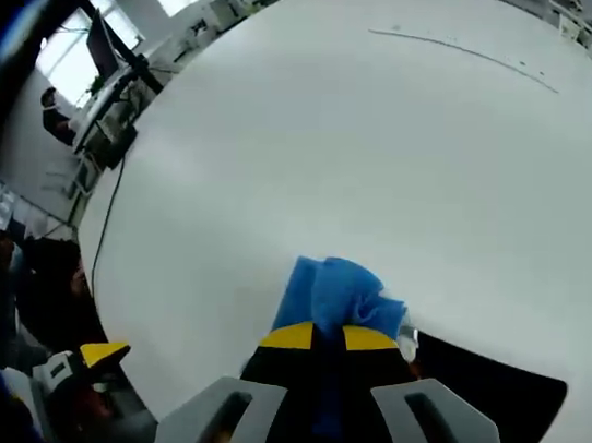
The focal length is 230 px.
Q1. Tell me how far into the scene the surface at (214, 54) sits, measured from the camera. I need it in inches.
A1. It's roughly 16.3 inches from the lens.

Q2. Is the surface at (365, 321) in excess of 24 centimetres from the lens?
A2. no

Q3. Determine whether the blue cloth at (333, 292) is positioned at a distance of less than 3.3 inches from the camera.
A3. no

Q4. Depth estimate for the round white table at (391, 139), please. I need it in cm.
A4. 17.3 centimetres or so.

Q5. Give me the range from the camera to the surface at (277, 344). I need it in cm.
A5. Maybe 8.4 centimetres.

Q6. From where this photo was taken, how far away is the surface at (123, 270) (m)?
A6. The camera is 0.236 metres from the surface at (123, 270).

